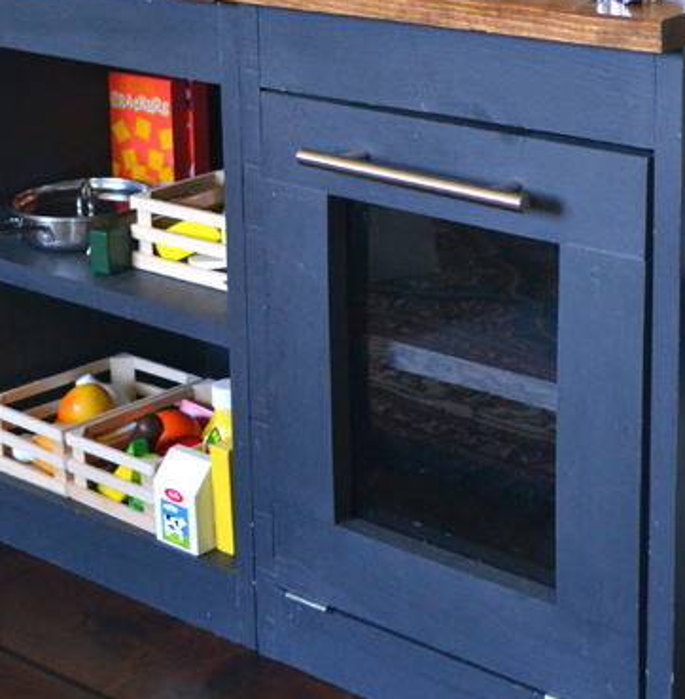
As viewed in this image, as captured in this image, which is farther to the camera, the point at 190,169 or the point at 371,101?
the point at 190,169

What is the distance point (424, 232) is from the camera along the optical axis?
5.60ft

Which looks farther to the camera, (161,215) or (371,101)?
(161,215)

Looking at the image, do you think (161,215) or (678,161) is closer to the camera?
(678,161)

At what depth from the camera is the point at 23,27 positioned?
2076 mm

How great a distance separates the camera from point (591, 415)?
1.59 m

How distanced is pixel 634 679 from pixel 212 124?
3.47 feet

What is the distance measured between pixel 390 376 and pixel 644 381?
0.35m

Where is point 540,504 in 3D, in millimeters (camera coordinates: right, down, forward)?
(198, 155, 1697)

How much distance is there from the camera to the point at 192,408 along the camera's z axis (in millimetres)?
2240

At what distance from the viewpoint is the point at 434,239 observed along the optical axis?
5.58 ft

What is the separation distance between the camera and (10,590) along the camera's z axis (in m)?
2.20

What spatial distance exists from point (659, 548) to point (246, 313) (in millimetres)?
563

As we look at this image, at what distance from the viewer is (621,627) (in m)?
1.62

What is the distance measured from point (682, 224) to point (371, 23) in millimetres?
392

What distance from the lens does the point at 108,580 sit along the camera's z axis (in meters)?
2.19

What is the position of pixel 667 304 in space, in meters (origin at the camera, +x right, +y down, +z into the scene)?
(0.29, -0.04, 1.50)

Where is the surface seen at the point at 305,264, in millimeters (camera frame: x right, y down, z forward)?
(-39, -91, 1801)

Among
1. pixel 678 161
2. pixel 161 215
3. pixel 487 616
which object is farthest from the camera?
pixel 161 215

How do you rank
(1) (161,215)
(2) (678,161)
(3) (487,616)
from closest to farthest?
(2) (678,161) < (3) (487,616) < (1) (161,215)

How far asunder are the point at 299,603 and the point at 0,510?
0.56m

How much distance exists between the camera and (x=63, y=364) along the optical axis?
8.05 feet

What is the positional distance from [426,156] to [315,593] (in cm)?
54
